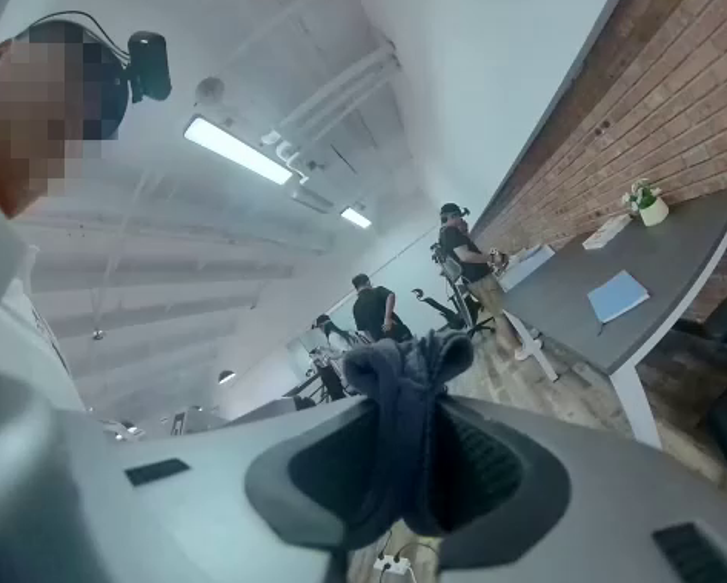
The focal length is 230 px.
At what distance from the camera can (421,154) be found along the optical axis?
2.965m

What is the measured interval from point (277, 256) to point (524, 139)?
4.779 metres

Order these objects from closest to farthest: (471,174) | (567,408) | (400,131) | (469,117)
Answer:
(567,408) < (469,117) < (471,174) < (400,131)

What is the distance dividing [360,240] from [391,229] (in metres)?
0.767

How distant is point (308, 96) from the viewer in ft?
6.055

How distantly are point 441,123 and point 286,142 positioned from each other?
1372 mm

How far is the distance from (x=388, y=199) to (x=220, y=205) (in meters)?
3.134

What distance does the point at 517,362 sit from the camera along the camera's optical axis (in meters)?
1.877

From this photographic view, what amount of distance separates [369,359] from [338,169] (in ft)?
9.563

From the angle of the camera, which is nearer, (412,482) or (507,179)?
(412,482)

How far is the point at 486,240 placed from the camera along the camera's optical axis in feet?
11.839

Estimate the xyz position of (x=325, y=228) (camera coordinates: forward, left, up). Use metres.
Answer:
(4.999, 0.857, 1.364)

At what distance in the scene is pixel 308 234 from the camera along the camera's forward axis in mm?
4839

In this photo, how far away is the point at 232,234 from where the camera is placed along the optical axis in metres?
3.357

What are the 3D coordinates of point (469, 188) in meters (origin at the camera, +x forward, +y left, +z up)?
(2.266, -1.157, 1.165)

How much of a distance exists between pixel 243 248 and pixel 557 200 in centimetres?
437.1

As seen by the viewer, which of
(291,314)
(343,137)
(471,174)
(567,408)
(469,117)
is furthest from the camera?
(291,314)

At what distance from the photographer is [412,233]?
16.559 ft

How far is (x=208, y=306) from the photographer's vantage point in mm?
4331

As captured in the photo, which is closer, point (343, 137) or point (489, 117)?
point (489, 117)

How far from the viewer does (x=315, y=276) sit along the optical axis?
5.626 meters

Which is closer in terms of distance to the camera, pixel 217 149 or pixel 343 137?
pixel 217 149

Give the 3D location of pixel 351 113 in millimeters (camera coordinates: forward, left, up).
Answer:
(2196, 204, 1957)
